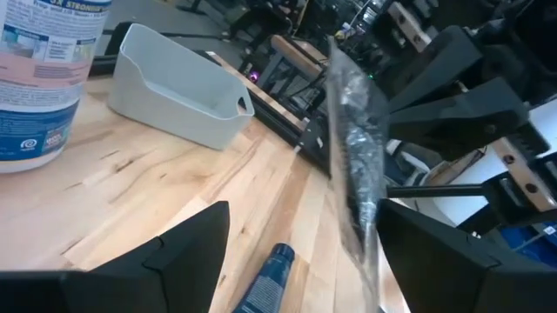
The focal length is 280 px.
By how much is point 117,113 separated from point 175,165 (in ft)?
0.35

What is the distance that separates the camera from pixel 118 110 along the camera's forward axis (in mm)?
369

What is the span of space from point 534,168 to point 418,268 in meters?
0.15

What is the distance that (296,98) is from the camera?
3185 millimetres

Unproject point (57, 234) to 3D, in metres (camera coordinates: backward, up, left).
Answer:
(-0.225, -0.060, 0.180)

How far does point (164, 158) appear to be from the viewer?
36.3 cm

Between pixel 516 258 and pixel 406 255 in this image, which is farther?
pixel 406 255

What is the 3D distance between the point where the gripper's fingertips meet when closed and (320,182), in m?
0.49

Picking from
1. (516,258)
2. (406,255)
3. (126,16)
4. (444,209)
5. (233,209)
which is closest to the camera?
(516,258)

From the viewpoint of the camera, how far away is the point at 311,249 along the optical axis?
408 mm

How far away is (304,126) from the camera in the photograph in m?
0.75

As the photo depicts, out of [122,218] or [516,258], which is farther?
[122,218]

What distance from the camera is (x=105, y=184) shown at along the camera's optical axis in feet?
0.93

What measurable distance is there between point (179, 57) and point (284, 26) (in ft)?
11.38

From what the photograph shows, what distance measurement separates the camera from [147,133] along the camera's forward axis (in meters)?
0.38

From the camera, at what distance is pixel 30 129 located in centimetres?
21.9

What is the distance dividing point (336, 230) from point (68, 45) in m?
0.43

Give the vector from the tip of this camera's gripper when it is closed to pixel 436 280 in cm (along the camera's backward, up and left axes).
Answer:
(3.7, -1.3, -3.1)

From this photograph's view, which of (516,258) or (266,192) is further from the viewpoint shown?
(266,192)

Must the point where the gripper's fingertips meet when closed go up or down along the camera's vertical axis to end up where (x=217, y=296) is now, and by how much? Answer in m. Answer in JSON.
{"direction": "down", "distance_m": 0.112}

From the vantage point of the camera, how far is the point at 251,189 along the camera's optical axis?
1.404ft

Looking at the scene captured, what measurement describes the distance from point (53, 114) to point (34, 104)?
18mm

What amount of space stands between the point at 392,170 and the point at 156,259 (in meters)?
2.35

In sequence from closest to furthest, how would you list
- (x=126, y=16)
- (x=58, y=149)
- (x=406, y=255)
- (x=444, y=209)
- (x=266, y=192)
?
(x=406, y=255), (x=58, y=149), (x=266, y=192), (x=126, y=16), (x=444, y=209)

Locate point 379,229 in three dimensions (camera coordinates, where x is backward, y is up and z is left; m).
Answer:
(-0.105, -0.026, -0.037)

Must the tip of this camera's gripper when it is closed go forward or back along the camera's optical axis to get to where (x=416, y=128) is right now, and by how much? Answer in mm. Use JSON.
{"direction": "forward", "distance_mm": 55}

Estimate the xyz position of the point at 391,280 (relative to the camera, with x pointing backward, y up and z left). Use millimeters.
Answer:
(-477, -206, -189)
